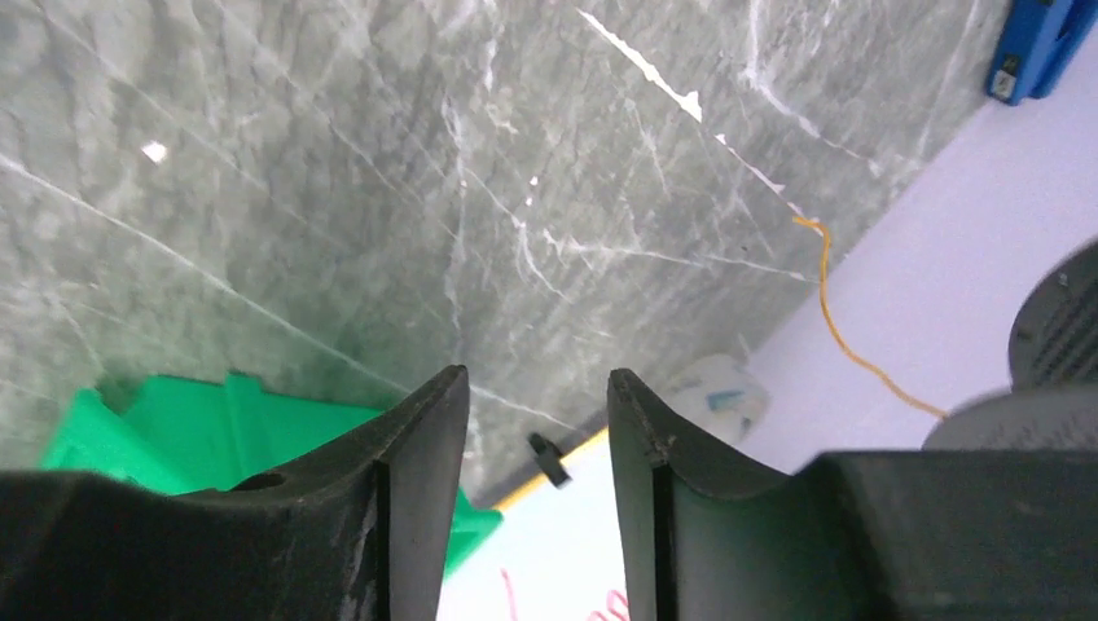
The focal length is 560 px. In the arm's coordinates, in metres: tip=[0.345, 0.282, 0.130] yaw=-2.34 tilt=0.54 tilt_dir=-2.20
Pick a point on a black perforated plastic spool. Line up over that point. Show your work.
Black perforated plastic spool: at (1054, 337)
Spot straight below the gripper: (390, 167)
Error right in the image ≈ 0.146 m
Error up in the image ≈ -0.008 m
Image right, in the arm's axes = (cos(yaw), sin(yaw)) = (cos(-2.34), sin(-2.34)) = (-0.696, -0.718)
Image up, in the arm's axes = (-sin(yaw), cos(yaw)) = (0.718, -0.696)
Move = error right · image right + error up · image up = 0.146 · (-0.696, -0.718) + (-0.008) · (0.718, -0.696) = (-0.107, -0.099) m
New position = tip + move = (0.345, 0.282) + (-0.107, -0.099) = (0.238, 0.183) m
Length of the move = √((-0.107)² + (-0.099)²) = 0.146 m
Already lined up (within 0.02 m)? 0.146 ≥ 0.02, so no
